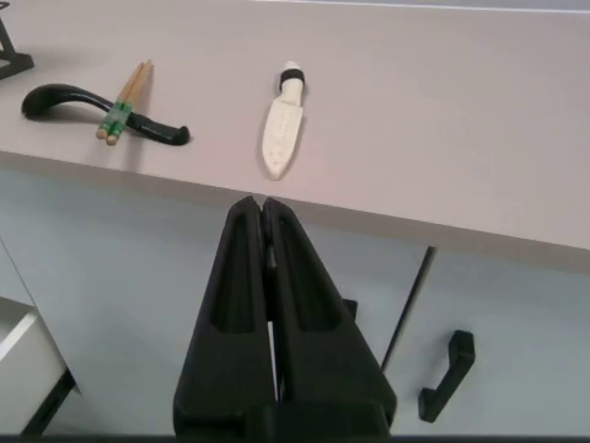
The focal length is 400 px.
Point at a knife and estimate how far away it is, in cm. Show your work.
Pixel: (285, 116)
Edges: (268, 116), (300, 125)
Apparent span = sqrt((300 - 268)**2 + (125 - 116)**2) = 33 px
Actual span ~ 2.6 cm
Depth = focal length * actual span / apparent span = 400 * 2.6 / 33 = 31.5 cm
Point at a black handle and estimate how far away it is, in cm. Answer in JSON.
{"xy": [433, 400], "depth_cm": 31.5}
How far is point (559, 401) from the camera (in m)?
0.297
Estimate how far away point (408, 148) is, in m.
0.291
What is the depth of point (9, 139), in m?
0.310
